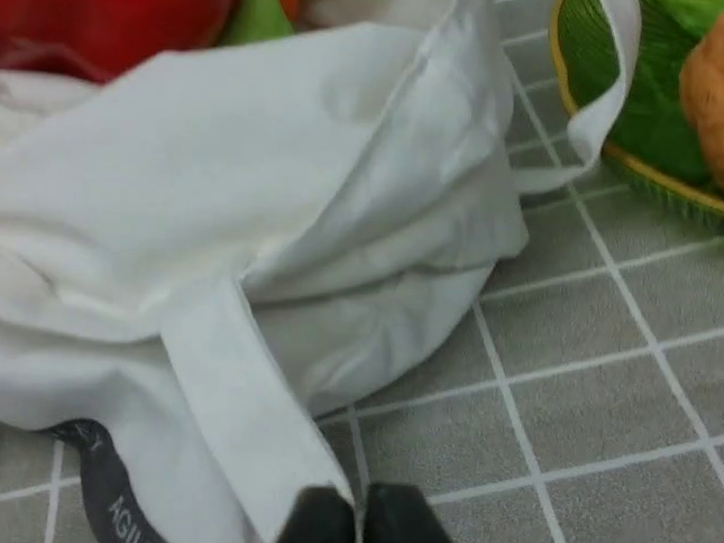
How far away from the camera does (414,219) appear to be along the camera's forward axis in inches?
10.47

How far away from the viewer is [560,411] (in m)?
0.300

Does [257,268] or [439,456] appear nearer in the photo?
[257,268]

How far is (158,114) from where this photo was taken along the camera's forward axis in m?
0.251

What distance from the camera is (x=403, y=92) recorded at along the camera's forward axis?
0.251 m

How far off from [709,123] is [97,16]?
0.191m

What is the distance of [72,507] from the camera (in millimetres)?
298

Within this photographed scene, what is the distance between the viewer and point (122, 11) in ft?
0.884

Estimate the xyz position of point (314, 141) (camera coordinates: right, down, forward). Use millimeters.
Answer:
(-12, -32, 249)

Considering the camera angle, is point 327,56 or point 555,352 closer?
point 327,56

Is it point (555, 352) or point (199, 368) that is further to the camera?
point (555, 352)

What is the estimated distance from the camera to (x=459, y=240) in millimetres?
278

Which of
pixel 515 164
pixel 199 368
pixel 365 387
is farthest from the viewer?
pixel 515 164

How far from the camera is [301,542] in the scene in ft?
0.320

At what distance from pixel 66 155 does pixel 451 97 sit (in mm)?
97

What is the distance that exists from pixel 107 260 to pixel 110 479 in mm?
63

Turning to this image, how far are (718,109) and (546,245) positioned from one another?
0.071 m

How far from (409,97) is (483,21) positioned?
1.24 inches

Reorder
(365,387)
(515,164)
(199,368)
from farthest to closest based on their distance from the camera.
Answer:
(515,164) → (365,387) → (199,368)

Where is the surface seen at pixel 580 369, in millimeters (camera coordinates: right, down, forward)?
(67, 30, 311)

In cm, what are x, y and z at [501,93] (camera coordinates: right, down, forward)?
(3.6, -4.6, 26.5)

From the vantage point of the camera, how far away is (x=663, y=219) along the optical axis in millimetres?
356

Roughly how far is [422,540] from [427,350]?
206 mm
